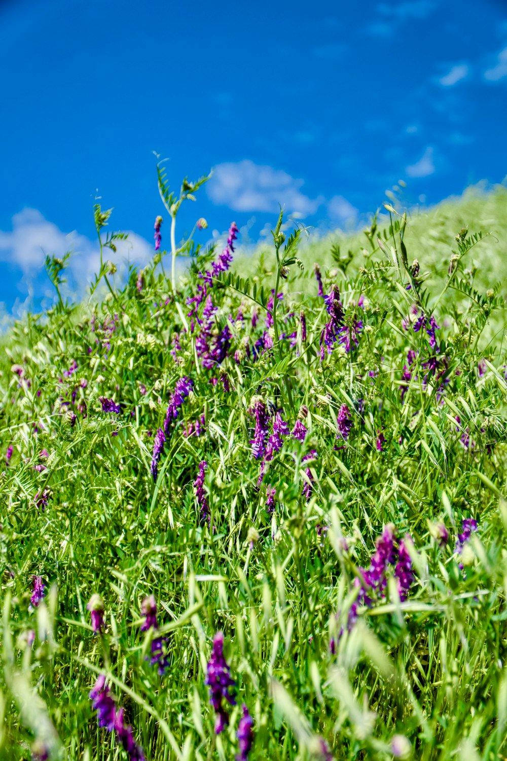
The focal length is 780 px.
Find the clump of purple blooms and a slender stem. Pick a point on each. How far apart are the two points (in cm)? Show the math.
Clump of purple blooms: pixel (220, 683), depth ~ 48.4 cm
Slender stem: pixel (173, 252), depth ~ 92.4 cm
Gap in the image plane ~ 34.8 cm
Depth gap = 92.4 - 48.4 = 44.0 cm
Distance = sqrt(gap in the image plane**2 + depth gap**2) = sqrt(34.8**2 + 44.0**2) = 56.1 cm
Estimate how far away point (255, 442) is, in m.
0.701
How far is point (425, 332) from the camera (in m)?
0.769
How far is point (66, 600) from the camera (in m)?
0.644
